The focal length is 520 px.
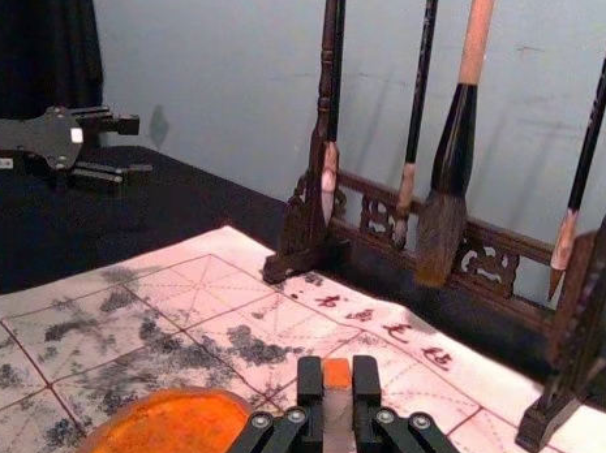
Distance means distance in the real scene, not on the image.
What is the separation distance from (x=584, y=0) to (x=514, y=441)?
0.327 meters

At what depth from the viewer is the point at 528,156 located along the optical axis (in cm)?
44.2

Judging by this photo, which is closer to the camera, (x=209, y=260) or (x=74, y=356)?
(x=74, y=356)

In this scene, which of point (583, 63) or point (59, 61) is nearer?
point (583, 63)

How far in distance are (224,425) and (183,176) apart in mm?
520

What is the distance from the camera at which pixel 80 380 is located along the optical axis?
33.9 centimetres

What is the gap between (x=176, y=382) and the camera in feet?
1.129

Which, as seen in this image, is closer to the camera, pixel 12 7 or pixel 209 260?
pixel 209 260

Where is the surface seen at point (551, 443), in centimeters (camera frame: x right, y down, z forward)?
(14.9, 13.0, 30.7)

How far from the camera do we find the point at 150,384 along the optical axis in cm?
34.0

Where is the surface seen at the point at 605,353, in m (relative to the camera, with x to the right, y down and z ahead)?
(0.234, 0.098, 0.394)

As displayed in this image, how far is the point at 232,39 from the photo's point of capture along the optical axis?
68.8cm

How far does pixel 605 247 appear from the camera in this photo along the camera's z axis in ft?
0.936

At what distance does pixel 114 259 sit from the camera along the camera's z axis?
50.4 centimetres

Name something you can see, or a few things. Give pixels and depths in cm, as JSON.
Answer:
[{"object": "block", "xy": [339, 411], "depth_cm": 14.7}]

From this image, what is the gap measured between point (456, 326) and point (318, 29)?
1.192ft

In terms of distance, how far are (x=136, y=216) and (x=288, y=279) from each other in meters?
0.229

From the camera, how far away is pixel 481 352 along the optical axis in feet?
1.268
